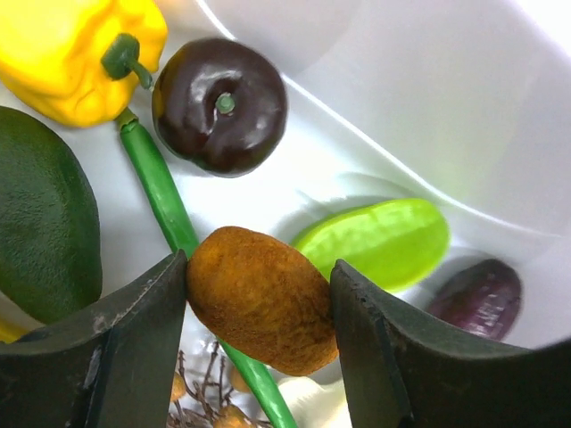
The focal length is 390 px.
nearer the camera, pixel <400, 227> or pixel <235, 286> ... pixel <235, 286>
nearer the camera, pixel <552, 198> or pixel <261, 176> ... pixel <552, 198>
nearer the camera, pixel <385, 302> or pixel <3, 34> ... pixel <385, 302>
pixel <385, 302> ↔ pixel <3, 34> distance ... 5.9 in
